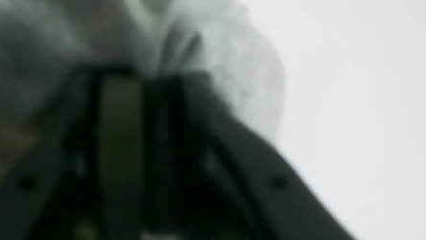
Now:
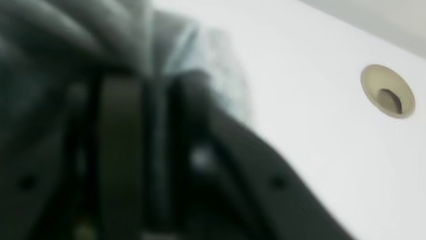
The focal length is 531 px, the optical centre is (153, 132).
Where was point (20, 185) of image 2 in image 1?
on the gripper
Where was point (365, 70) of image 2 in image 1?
out of view
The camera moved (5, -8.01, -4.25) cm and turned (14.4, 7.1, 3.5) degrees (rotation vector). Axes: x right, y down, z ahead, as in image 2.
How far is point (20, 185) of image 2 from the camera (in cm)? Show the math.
In image 1: it moves with the camera, so can't triangulate
Depth: about 8.7 cm
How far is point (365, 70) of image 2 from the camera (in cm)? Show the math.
In image 1: out of view, so can't triangulate
Depth: about 56.7 cm
